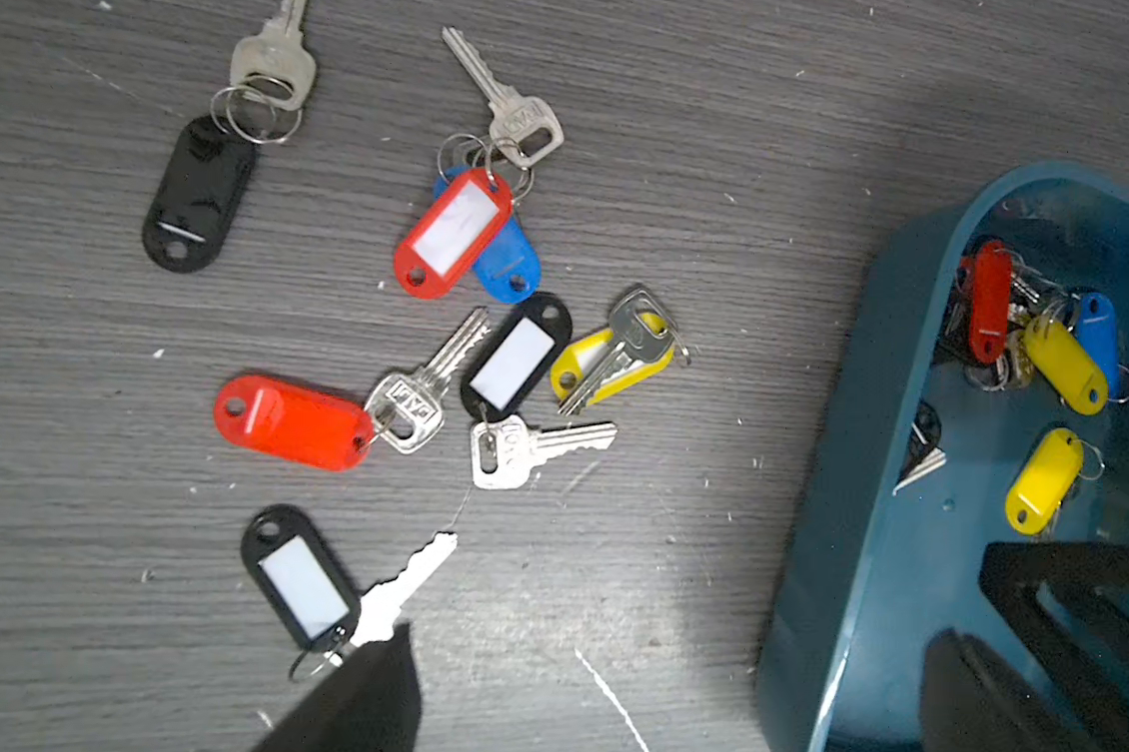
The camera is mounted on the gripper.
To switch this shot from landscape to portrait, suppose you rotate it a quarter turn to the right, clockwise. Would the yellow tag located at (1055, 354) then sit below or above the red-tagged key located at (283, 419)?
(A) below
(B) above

A

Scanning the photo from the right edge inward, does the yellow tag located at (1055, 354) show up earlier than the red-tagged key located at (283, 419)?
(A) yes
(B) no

A

